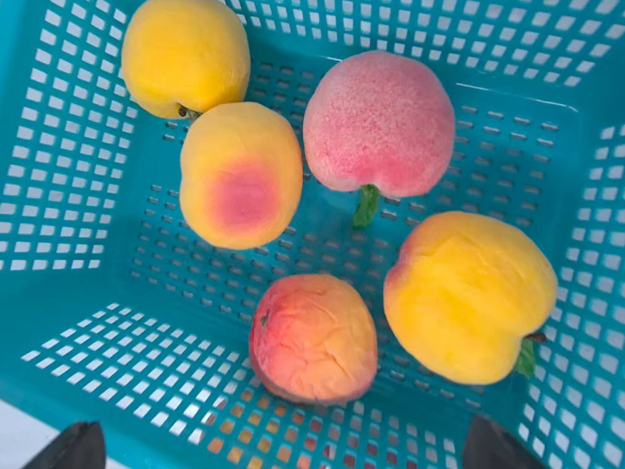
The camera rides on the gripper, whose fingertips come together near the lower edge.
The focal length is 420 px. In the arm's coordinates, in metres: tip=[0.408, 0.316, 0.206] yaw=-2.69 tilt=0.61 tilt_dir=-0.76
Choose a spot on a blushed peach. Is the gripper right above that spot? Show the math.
Blushed peach: at (315, 350)
Where the gripper would land: (340, 342)
Offset right in the image ≈ -0.012 m
Offset up in the image ≈ -0.004 m
Image right, in the arm's axes = (cos(yaw), sin(yaw)) = (cos(-2.69), sin(-2.69)) = (-0.900, -0.436)
Image up, in the arm's axes = (-sin(yaw), cos(yaw)) = (0.436, -0.900)
Move = offset right · image right + offset up · image up = -0.012 · (-0.900, -0.436) + (-0.004) · (0.436, -0.900) = (0.009, 0.009) m
Goal = tip + move = (0.408, 0.316) + (0.009, 0.009) = (0.417, 0.325) m
Length of the move = √(0.009² + 0.009²) = 0.013 m
Lined up (within 0.02 m)? 0.013 < 0.02, so yes
